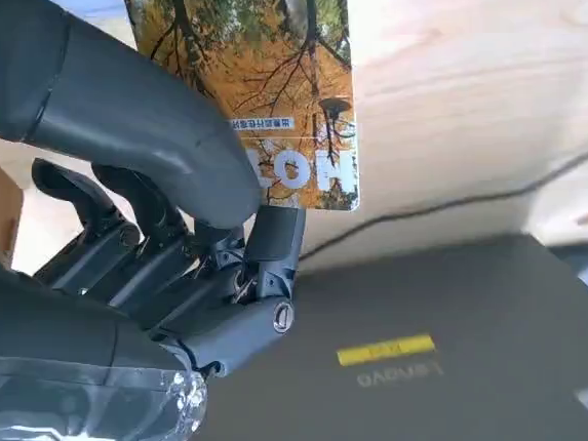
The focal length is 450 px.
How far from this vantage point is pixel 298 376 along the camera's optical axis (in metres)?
0.34

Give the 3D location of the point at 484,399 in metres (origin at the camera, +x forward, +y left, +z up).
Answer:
(0.304, -0.126, -0.120)

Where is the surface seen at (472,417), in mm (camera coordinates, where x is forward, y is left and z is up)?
(295, -115, -128)

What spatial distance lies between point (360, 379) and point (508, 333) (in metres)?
0.12

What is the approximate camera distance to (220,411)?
0.32 meters

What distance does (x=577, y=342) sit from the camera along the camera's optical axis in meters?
0.33

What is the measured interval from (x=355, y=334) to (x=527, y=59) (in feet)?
0.75

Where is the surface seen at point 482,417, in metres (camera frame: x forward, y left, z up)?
(0.294, -0.121, -0.128)

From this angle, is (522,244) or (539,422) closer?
(539,422)

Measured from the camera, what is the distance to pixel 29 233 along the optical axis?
0.32 m

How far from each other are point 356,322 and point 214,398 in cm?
13.0

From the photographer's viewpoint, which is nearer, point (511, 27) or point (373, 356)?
point (511, 27)

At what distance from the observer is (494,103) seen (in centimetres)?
31.1

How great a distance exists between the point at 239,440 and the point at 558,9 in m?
0.33

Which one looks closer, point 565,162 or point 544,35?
point 544,35

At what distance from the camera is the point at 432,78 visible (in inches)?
11.17

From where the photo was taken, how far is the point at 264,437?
29.9cm

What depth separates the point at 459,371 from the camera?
324 millimetres

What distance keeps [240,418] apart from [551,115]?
1.021 ft

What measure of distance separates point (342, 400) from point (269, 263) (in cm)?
21.8

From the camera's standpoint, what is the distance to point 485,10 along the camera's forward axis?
253mm
